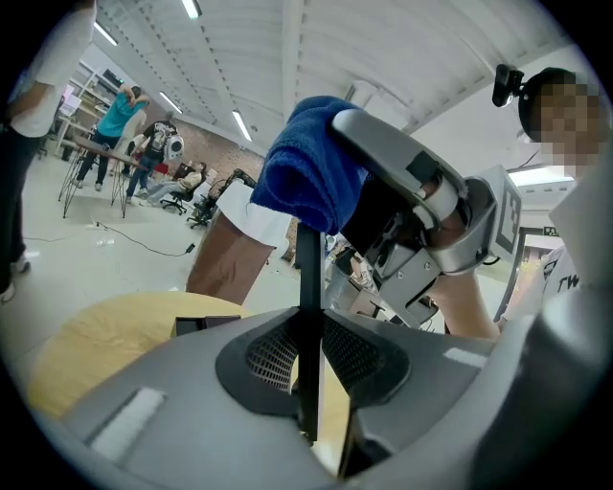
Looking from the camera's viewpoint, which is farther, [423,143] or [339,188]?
[423,143]

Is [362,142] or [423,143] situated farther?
[423,143]

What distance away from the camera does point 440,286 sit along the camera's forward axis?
111mm

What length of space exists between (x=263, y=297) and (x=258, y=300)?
0.138 metres

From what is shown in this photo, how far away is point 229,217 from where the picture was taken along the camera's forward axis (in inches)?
27.51

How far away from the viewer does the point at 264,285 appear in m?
2.295

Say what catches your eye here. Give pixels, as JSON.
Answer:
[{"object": "cloth", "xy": [312, 172]}]

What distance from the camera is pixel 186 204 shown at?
9.445 feet

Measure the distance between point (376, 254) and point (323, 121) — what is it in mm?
132

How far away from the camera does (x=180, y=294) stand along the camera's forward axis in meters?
0.296

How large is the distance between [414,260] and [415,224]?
3.8cm

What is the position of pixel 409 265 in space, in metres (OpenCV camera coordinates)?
(0.084, 0.021, 0.106)

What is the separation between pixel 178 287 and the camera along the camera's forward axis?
1112 mm

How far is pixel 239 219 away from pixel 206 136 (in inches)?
209.84

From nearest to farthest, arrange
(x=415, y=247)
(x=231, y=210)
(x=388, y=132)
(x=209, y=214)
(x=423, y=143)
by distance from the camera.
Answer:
(x=388, y=132)
(x=415, y=247)
(x=231, y=210)
(x=423, y=143)
(x=209, y=214)

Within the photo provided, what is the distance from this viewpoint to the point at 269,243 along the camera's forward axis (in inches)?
33.60

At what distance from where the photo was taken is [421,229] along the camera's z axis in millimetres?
113

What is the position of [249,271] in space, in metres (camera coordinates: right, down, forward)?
(-0.381, 0.195, 0.880)
